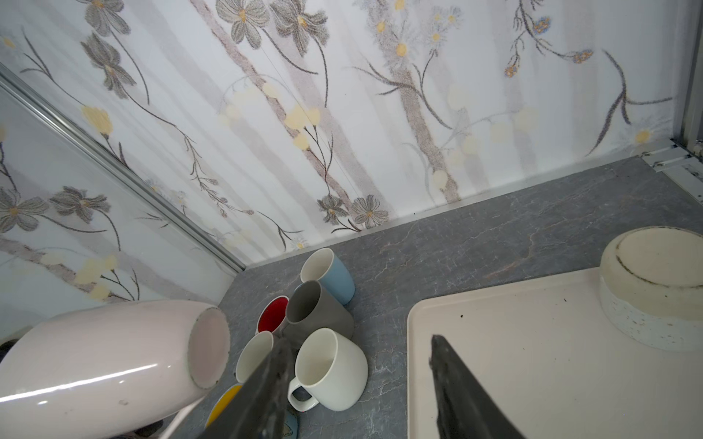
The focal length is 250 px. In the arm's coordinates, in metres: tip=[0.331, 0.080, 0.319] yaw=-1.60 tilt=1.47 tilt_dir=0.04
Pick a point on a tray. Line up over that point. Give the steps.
Tray: at (572, 380)
Where the gripper would land: below the picture
Offset right in the picture ≈ 0.097 m
Offset up in the picture ≈ 0.080 m
Picture right, in the arm's axes = (cos(yaw), sin(yaw)) = (cos(-1.60), sin(-1.60)) = (-0.029, -1.000)
Picture up, in the arm's axes = (-sin(yaw), cos(yaw)) = (1.000, -0.029)
Move = offset right × picture right + offset up × picture up = 0.097 × (-0.029, -1.000) + 0.080 × (1.000, -0.029) = (0.077, -0.099) m
Goal = tip + move = (0.331, 0.080) + (0.077, -0.099) = (0.408, -0.019) m
Length of the move = √(0.077² + (-0.099)²) = 0.125 m
Already lined up (within 0.02 m)? 0.125 ≥ 0.02, so no
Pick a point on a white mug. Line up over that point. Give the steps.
White mug: at (335, 383)
Where the gripper would land: below the picture
Offset right in the picture ≈ -0.182 m
Offset up in the picture ≈ 0.117 m
Picture right, in the arm's axes = (cos(yaw), sin(yaw)) = (cos(-1.60), sin(-1.60)) = (-0.029, -1.000)
Picture up, in the arm's axes = (-sin(yaw), cos(yaw)) = (1.000, -0.029)
Move = offset right × picture right + offset up × picture up = -0.182 × (-0.029, -1.000) + 0.117 × (1.000, -0.029) = (0.122, 0.179) m
Goal = tip + move = (0.331, 0.080) + (0.122, 0.179) = (0.453, 0.259) m
Length of the move = √(0.122² + 0.179²) = 0.217 m
Already lined up (within 0.02 m)? 0.217 ≥ 0.02, so no
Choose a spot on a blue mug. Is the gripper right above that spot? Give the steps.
Blue mug: at (326, 264)
Where the gripper would land: below the picture
Offset right in the picture ≈ -0.208 m
Offset up in the picture ≈ 0.330 m
Picture right, in the arm's axes = (cos(yaw), sin(yaw)) = (cos(-1.60), sin(-1.60)) = (-0.029, -1.000)
Picture up, in the arm's axes = (-sin(yaw), cos(yaw)) = (1.000, -0.029)
Move = offset right × picture right + offset up × picture up = -0.208 × (-0.029, -1.000) + 0.330 × (1.000, -0.029) = (0.336, 0.198) m
Goal = tip + move = (0.331, 0.080) + (0.336, 0.198) = (0.667, 0.278) m
Length of the move = √(0.336² + 0.198²) = 0.390 m
Lined up (within 0.02 m)? 0.390 ≥ 0.02, so no
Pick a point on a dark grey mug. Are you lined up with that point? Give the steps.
Dark grey mug: at (306, 304)
Where the gripper would land: below the picture
Offset right in the picture ≈ -0.246 m
Offset up in the picture ≈ 0.253 m
Picture right, in the arm's axes = (cos(yaw), sin(yaw)) = (cos(-1.60), sin(-1.60)) = (-0.029, -1.000)
Picture up, in the arm's axes = (-sin(yaw), cos(yaw)) = (1.000, -0.029)
Move = offset right × picture right + offset up × picture up = -0.246 × (-0.029, -1.000) + 0.253 × (1.000, -0.029) = (0.260, 0.239) m
Goal = tip + move = (0.331, 0.080) + (0.260, 0.239) = (0.591, 0.319) m
Length of the move = √(0.260² + 0.239²) = 0.353 m
Lined up (within 0.02 m)? 0.353 ≥ 0.02, so no
